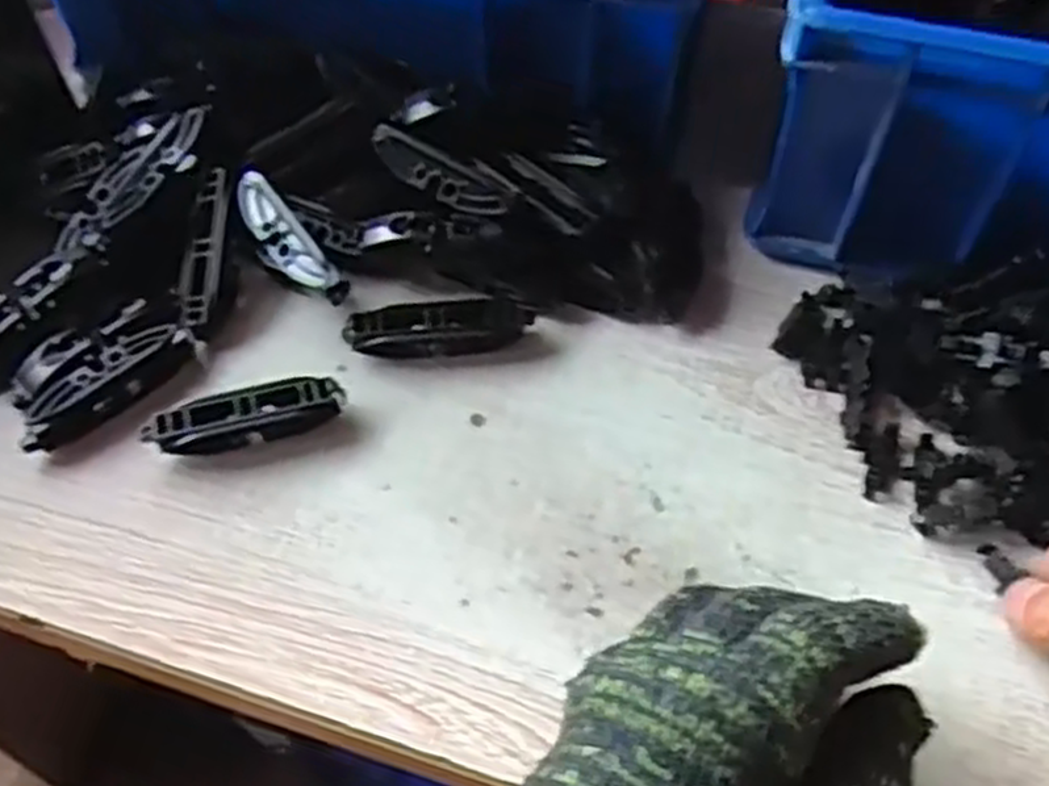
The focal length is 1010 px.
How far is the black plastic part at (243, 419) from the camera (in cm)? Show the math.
Edges: (141, 440), (346, 392)
Real size ≈ 8.8 cm
Apparent size = √((346 − 141)² + (440 − 392)²) = 211 px
Depth = focal length × real size ÷ apparent size = 1010 × 8.8 ÷ 211 = 42.1 cm
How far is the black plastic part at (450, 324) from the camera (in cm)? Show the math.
Edges: (342, 338), (534, 319)
Real size ≈ 8.5 cm
Apparent size = √((534 − 342)² + (338 − 319)²) = 193 px
Depth = focal length × real size ÷ apparent size = 1010 × 8.5 ÷ 193 = 44.5 cm
